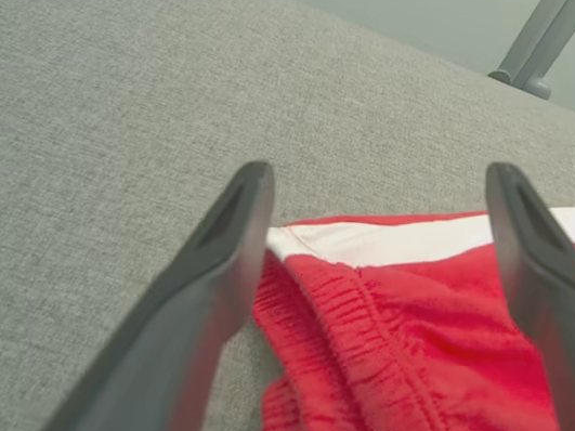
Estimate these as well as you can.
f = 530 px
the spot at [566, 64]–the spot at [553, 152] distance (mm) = 446
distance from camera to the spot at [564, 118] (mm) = 374
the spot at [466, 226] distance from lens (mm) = 223
